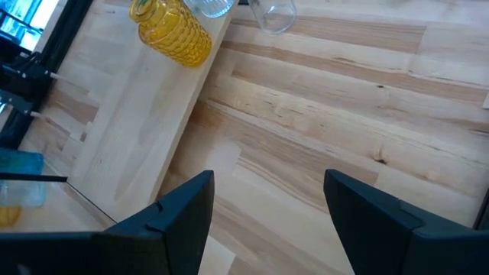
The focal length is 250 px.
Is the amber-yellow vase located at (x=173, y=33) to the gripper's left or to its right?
For the amber-yellow vase located at (x=173, y=33), it's left.
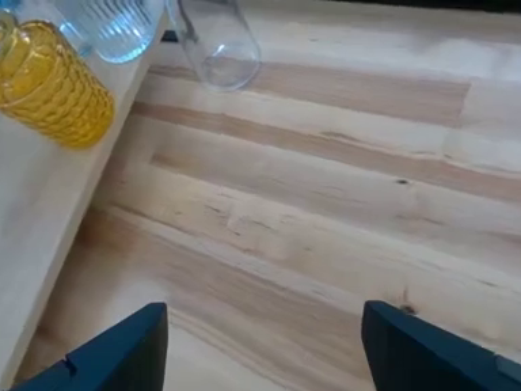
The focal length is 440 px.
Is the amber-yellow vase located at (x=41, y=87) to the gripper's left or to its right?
For the amber-yellow vase located at (x=41, y=87), it's left.
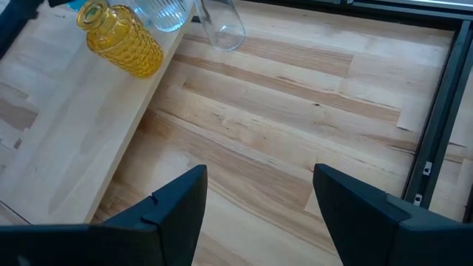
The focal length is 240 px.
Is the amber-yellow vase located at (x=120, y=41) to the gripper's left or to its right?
For the amber-yellow vase located at (x=120, y=41), it's left.
